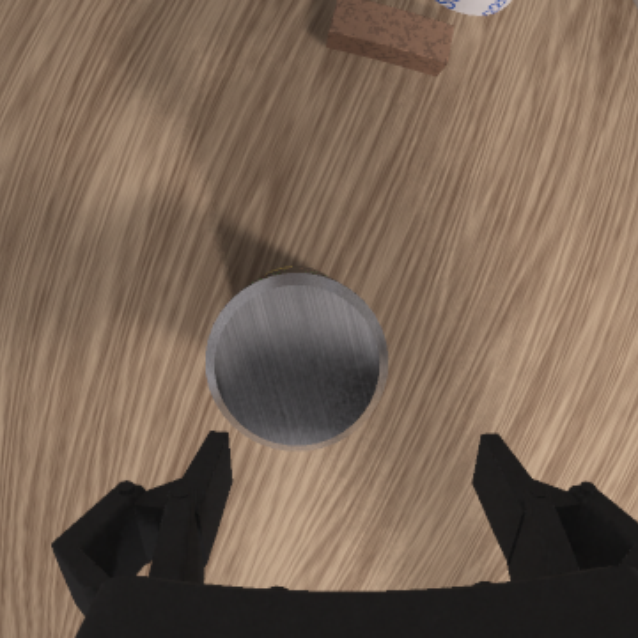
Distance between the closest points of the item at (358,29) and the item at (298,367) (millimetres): 138
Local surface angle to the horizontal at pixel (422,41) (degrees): 0
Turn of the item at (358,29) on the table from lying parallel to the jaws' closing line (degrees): 12
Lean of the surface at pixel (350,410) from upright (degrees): 89
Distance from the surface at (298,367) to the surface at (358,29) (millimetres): 201
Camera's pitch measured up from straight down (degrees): 8
